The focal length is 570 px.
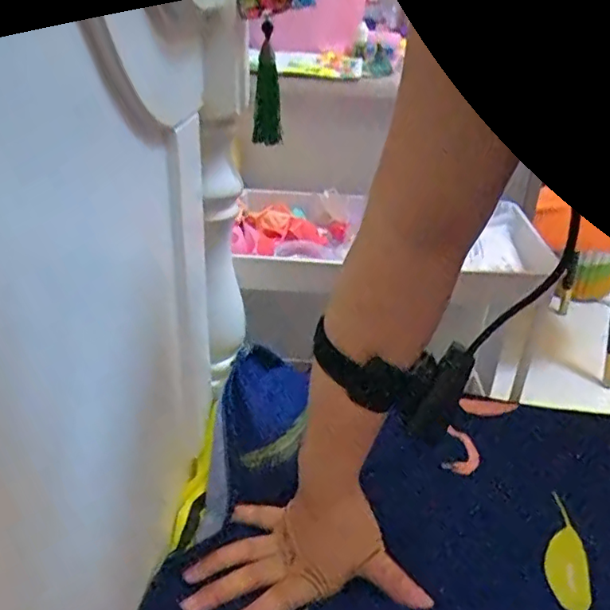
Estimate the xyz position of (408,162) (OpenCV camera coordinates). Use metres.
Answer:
(0.063, -0.087, 0.349)

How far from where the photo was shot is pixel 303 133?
0.637m

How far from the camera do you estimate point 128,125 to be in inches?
11.85

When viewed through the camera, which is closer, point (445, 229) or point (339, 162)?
point (445, 229)

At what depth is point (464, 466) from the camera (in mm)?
489

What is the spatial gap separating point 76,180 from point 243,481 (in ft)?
0.975

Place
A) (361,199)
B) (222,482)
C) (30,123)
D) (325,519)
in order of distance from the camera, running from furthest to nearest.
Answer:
(361,199) > (222,482) > (325,519) > (30,123)

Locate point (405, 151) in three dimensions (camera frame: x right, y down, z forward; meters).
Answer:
(0.061, -0.092, 0.346)

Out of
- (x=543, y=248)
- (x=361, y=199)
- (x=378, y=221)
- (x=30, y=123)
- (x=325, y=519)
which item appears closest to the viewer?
(x=30, y=123)

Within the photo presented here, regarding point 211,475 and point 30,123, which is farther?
point 211,475

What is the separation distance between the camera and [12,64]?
17.5 centimetres

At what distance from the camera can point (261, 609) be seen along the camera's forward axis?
39.6cm

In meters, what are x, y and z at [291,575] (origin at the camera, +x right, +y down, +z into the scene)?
(-0.010, 0.198, 0.422)

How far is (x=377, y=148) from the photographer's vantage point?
0.689 metres

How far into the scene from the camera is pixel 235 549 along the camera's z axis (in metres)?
0.439

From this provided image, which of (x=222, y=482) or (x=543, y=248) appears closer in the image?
(x=222, y=482)

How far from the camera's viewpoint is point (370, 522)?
17.20 inches

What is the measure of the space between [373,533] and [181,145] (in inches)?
12.29

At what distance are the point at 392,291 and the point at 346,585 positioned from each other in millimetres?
223

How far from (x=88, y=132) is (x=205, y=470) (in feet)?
1.033

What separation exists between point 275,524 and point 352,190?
390mm

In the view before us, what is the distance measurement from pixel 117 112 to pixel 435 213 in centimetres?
19.3

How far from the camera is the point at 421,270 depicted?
0.367 m
